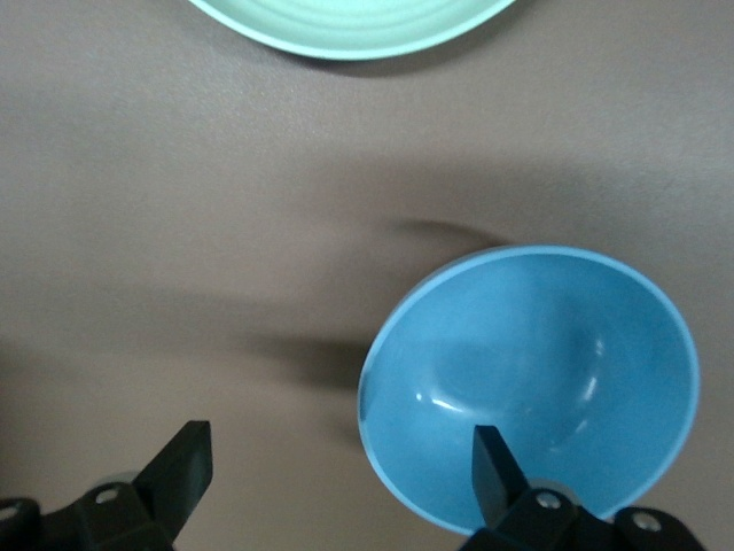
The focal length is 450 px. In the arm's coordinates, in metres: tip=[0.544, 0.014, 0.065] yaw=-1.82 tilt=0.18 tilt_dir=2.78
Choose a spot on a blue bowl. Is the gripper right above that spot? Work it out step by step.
Blue bowl: pixel (546, 343)
Spot straight below the gripper: (353, 361)
Offset right in the picture ≈ 0.097 m
Offset up in the picture ≈ 0.012 m
Picture right, in the arm's axes = (cos(yaw), sin(yaw)) = (cos(-1.82), sin(-1.82)) = (-0.247, -0.969)
Picture up, in the arm's axes = (-sin(yaw), cos(yaw)) = (0.969, -0.247)
Move = offset right × picture right + offset up × picture up = 0.097 × (-0.247, -0.969) + 0.012 × (0.969, -0.247) = (-0.012, -0.097) m
Goal = tip + move = (0.544, 0.014) + (-0.012, -0.097) = (0.532, -0.083) m
Distance to move = √((-0.012)² + (-0.097)²) = 0.098 m
Lined up (within 0.02 m)? 0.098 ≥ 0.02, so no
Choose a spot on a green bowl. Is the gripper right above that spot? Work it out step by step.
Green bowl: pixel (327, 29)
Spot straight below the gripper: (353, 361)
Offset right in the picture ≈ -0.006 m
Offset up in the picture ≈ 0.153 m
Picture right, in the arm's axes = (cos(yaw), sin(yaw)) = (cos(-1.82), sin(-1.82)) = (-0.247, -0.969)
Picture up, in the arm's axes = (-sin(yaw), cos(yaw)) = (0.969, -0.247)
Move = offset right × picture right + offset up × picture up = -0.006 × (-0.247, -0.969) + 0.153 × (0.969, -0.247) = (0.150, -0.032) m
Goal = tip + move = (0.544, 0.014) + (0.150, -0.032) = (0.694, -0.018) m
Distance to move = √(0.150² + (-0.032)²) = 0.153 m
Lined up (within 0.02 m)? 0.153 ≥ 0.02, so no
